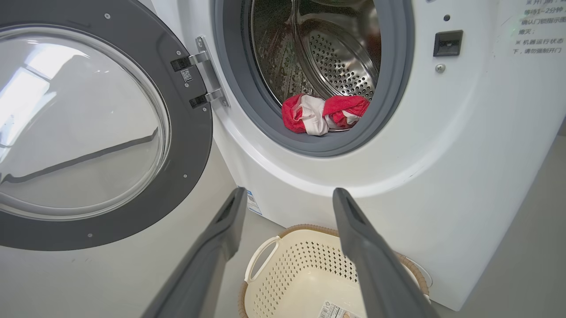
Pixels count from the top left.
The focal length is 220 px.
Is pixel (106, 114) more in the foreground than pixel (152, 194)? Answer yes or no.
Yes
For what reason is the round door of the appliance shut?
The round door is not shut; it is standing open.
Can you see whether the basket at (283, 233) or pixel (181, 270) is farther from the camera?
The basket at (283, 233)
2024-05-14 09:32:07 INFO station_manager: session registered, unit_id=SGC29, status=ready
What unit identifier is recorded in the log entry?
SGC29
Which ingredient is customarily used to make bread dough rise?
Yeast
Can you tell how far the clothes at (324, 114) is from the camera?
16.7 inches
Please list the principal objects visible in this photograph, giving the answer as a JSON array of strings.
["washing machine", "round door", "red and white cloth", "laundry basket", "gripper fingers"]
Looking at this photo, what's the depth of pixel (368, 301)?
2.6 inches
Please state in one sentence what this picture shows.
The picture shows a gripper in front of an open front-loading washing machine, with a red and white cloth at the drum opening and a cream-coloured basket below.
